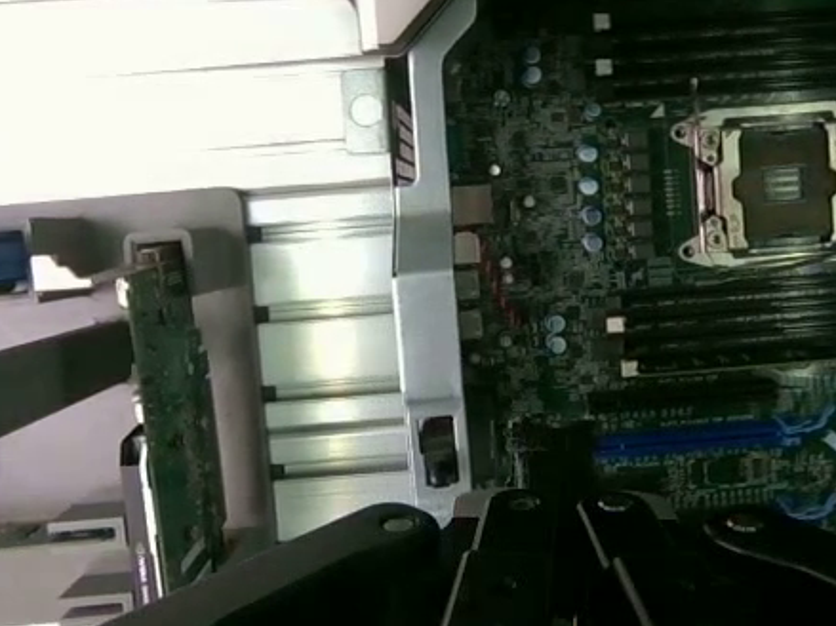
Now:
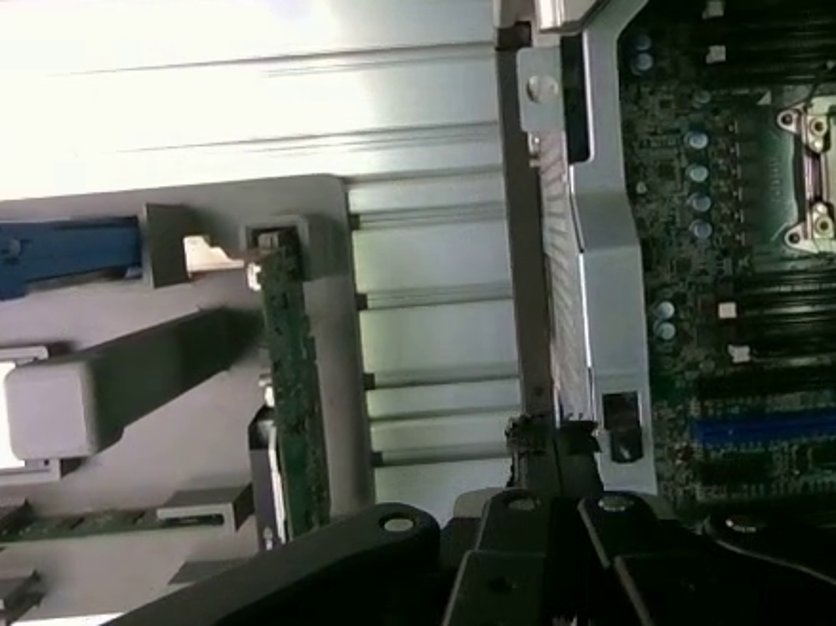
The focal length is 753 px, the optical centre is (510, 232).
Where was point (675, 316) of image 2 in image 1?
[566, 330]
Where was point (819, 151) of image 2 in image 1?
[712, 164]
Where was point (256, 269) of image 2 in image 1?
[125, 285]
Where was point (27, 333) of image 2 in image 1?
out of view
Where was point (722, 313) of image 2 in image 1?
[610, 327]
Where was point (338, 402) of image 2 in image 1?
[234, 415]
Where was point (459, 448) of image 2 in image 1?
[358, 460]
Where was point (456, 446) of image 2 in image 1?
[354, 458]
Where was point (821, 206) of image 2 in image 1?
[714, 219]
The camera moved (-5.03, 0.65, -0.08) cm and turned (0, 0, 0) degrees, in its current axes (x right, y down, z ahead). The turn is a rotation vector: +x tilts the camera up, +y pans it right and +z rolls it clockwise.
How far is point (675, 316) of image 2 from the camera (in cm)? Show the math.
Same point in image 1: (566, 330)
Lens distortion: small
Without the rotation = (566, 330) rotated by (0, 0, 0) degrees = (566, 330)
Shift in x = 566 − 675 = -109 px
Pixels from centre = 566 − 510 = 56 px
Depth = (focal length × move right − pixels from centre × move ahead) ÷ shift = (753 × (-5.03) − 56 × (-0.08)) ÷ (-109) = (-3787.59 − (-4.48)) ÷ (-109) = -3783.11 ÷ (-109) = 34.7 cm
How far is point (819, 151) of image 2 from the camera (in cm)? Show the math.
Same point in image 1: (712, 164)
Lens distortion: small
Without the rotation = (712, 164) rotated by (0, 0, 0) degrees = (712, 164)
Shift in x = 712 − 819 = -107 px
Pixels from centre = 712 − 510 = 202 px
Depth = (focal length × move right − pixels from centre × move ahead) ÷ shift = (753 × (-5.03) − 202 × (-0.08)) ÷ (-107) = (-3787.59 − (-16.16)) ÷ (-107) = -3771.43 ÷ (-107) = 35.2 cm
